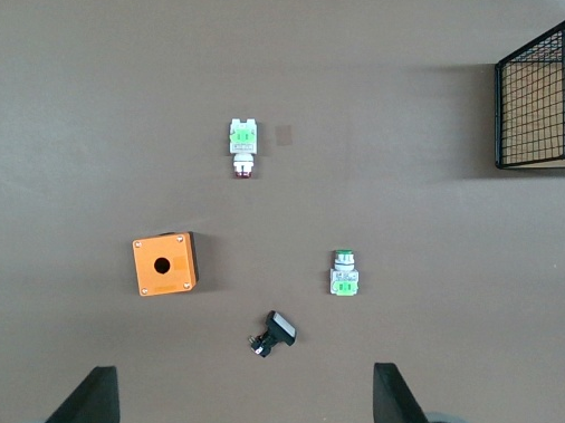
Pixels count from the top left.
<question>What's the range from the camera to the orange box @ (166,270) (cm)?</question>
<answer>59 cm</answer>
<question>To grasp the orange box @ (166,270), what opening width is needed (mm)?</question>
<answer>79 mm</answer>
